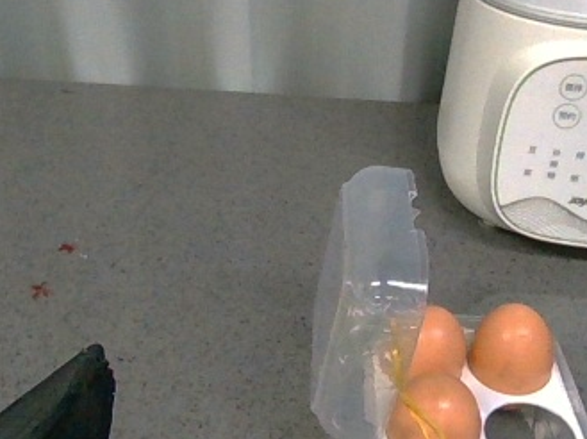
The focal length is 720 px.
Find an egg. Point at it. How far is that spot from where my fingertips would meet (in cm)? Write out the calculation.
Where the fingertips would meet: pixel (400, 373), depth ≈ 10.2 cm
Egg: pixel (511, 350), depth ≈ 34.4 cm
Ahead = object depth - fingertip depth = 34.4 - 10.2 = 24.2 cm
Right of the fingertips ≈ 7.4 cm
Down from the fingertips ≈ 4.0 cm
Distance = sqrt(ahead^2 + right^2 + down^2) = sqrt(24.2^2 + 7.4^2 + 4.0^2) = 25.6 cm
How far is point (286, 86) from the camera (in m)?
0.705
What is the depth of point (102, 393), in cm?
9.7
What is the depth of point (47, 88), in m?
0.739
